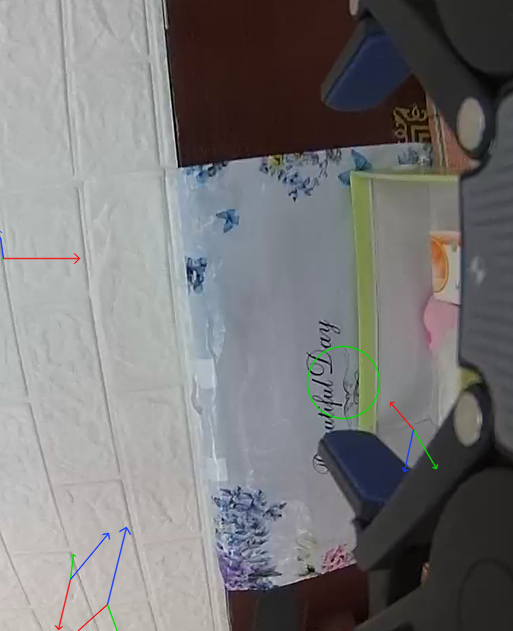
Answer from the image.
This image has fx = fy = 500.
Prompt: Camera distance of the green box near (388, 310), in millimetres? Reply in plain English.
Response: The green box near (388, 310) is at a depth of 478 mm.

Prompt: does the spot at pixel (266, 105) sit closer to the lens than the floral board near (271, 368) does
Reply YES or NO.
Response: YES

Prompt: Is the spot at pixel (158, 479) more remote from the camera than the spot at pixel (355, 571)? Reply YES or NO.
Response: NO

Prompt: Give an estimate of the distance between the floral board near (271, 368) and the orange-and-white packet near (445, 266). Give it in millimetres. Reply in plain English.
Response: The direct distance between the floral board near (271, 368) and the orange-and-white packet near (445, 266) works out to 189 mm.

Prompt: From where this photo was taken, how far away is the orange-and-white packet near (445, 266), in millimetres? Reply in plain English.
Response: The depth of the orange-and-white packet near (445, 266) is 441 mm.

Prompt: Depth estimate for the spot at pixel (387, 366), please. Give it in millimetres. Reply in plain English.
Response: From where the picture was taken, the spot at pixel (387, 366) is about 497 mm away.

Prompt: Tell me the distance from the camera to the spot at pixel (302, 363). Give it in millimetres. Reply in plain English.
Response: The z-distance from the camera to the spot at pixel (302, 363) is 478 mm.

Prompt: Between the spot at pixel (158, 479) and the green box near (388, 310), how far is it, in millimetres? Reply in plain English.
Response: Straight-line distance, the green box near (388, 310) to the spot at pixel (158, 479): 290 mm.

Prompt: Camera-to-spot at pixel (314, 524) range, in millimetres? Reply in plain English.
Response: The range from the camera to the spot at pixel (314, 524) is 536 mm.

